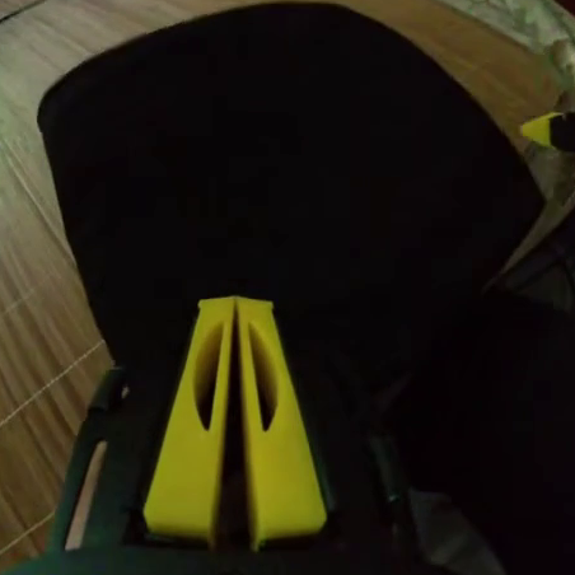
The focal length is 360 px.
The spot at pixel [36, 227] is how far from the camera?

241 mm

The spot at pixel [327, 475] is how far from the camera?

68 mm

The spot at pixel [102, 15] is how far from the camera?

396 mm

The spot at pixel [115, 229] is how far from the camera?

215 mm

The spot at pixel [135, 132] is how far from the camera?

241 mm

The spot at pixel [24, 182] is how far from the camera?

260 mm

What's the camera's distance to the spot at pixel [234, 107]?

258 mm

